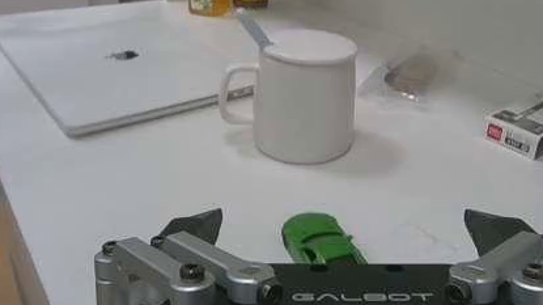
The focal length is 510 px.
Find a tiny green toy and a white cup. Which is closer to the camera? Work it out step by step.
Tiny green toy: pixel (315, 238), depth: about 31.8 cm
White cup: pixel (304, 98), depth: about 42.0 cm
Comparison: 31.8 < 42.0
Closer to the camera: tiny green toy
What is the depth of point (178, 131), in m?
0.480
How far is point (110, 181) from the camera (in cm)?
39.9
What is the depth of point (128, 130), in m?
0.476
